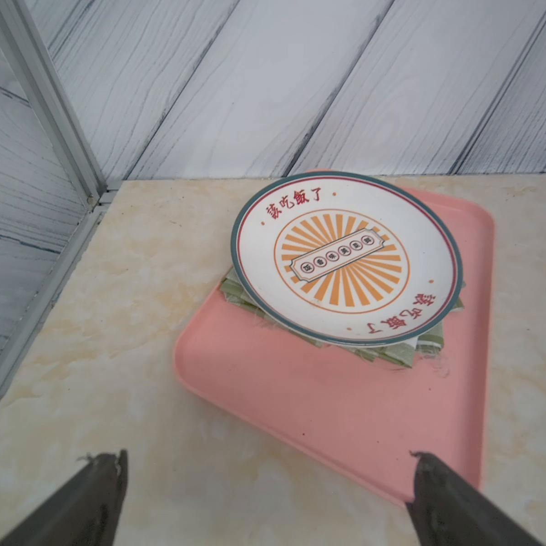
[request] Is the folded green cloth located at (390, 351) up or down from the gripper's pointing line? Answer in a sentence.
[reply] The gripper should go down.
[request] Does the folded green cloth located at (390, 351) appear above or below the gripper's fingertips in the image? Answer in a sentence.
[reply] The folded green cloth located at (390, 351) appears above the gripper's fingertips in the image.
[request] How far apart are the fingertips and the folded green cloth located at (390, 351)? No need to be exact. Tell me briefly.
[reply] Approximately 17 cm.
